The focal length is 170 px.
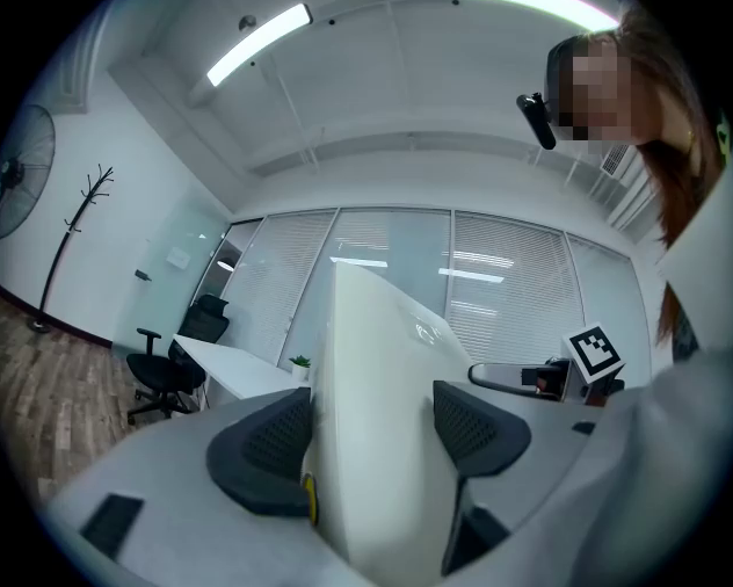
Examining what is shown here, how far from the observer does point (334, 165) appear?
6.775 feet

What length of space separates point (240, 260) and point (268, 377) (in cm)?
156.4

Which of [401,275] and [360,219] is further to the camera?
[360,219]

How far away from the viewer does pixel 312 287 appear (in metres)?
1.36

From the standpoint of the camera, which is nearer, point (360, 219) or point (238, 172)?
point (360, 219)

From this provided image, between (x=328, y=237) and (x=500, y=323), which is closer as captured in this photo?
(x=500, y=323)

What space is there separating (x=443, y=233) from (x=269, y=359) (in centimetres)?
165.0

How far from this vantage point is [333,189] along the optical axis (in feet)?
5.89

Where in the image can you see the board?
(380,437)

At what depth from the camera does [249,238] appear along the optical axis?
200.1 centimetres

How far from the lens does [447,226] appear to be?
1265 mm

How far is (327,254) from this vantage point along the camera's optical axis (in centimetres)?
145.2

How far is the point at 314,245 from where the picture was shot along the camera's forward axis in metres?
1.55

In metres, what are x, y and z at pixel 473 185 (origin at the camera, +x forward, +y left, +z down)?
(1.355, -1.022, -1.048)

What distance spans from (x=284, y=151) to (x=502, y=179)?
9.154 ft

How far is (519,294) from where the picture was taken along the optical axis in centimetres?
92.5

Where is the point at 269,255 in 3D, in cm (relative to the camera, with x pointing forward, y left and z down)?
(166.7, 100.6, -39.3)

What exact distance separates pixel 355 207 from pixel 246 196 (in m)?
2.33
